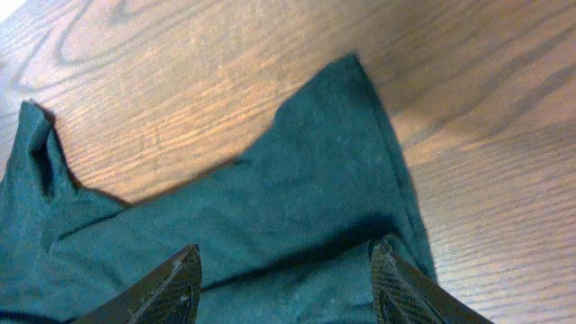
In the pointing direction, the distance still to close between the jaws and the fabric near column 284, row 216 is 12.2 centimeters.
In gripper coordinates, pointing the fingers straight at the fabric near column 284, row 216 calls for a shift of 0.1 centimeters left and 6.6 centimeters down.
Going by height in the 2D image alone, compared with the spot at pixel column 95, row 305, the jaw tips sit higher.
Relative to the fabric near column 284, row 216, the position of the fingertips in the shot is lower.
